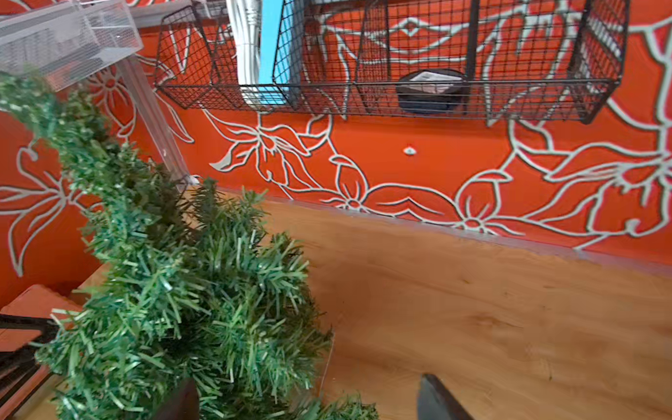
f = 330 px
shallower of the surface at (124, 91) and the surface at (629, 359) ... surface at (629, 359)
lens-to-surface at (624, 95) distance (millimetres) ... 437
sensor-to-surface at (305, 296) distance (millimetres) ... 224
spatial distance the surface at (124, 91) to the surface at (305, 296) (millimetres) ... 762
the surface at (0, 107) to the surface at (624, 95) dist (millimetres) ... 603
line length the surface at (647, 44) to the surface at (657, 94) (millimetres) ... 61
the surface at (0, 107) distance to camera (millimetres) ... 147
